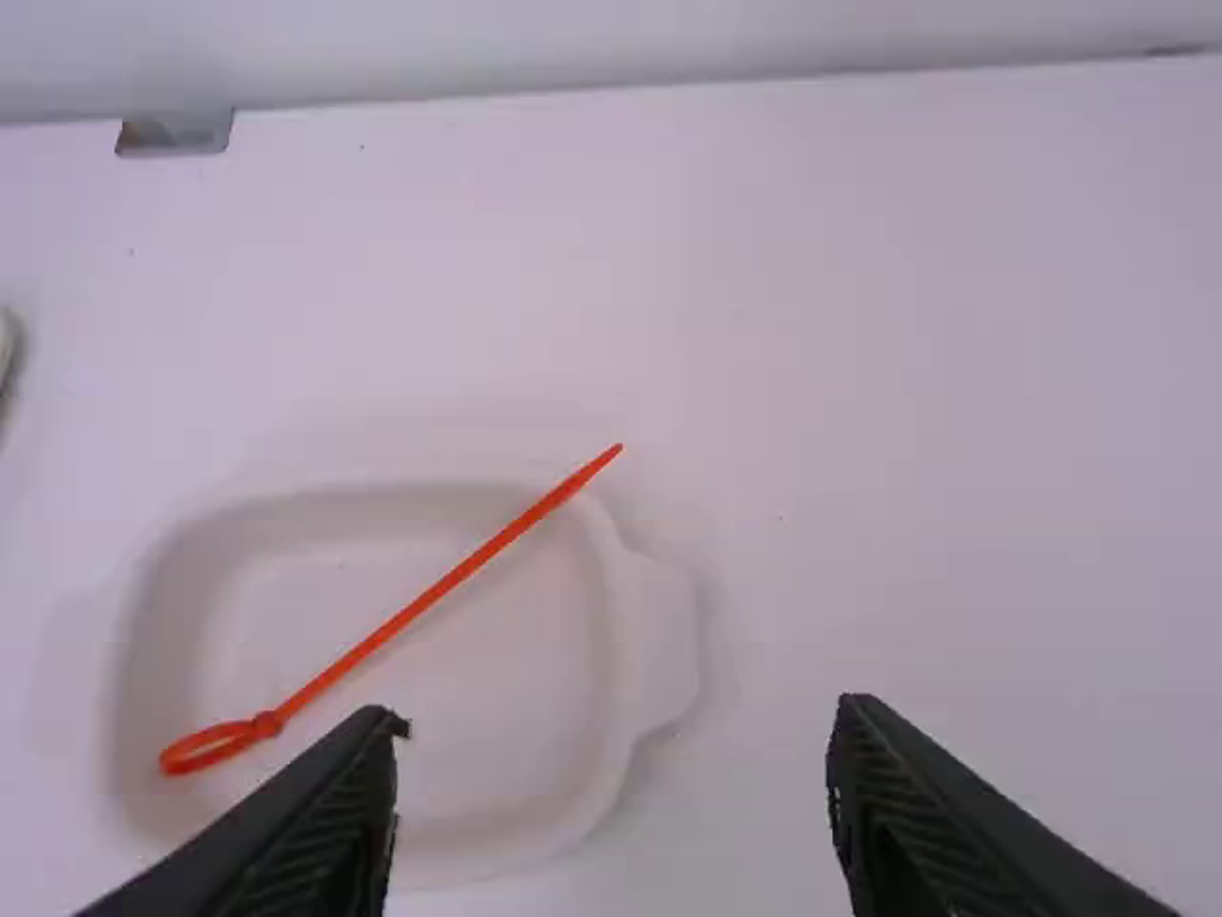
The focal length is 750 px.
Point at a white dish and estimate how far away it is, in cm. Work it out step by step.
Pixel: (531, 679)
Endpoints: (123, 682), (697, 682)
Apparent span = 697 - 123 = 574 px
Physical span ≈ 21.1 cm
Depth = focal length · physical span / apparent span = 750 · 21.1 / 574 = 27.6 cm
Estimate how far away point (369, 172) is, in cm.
40.9
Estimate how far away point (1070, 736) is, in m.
0.283
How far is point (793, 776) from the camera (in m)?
0.281
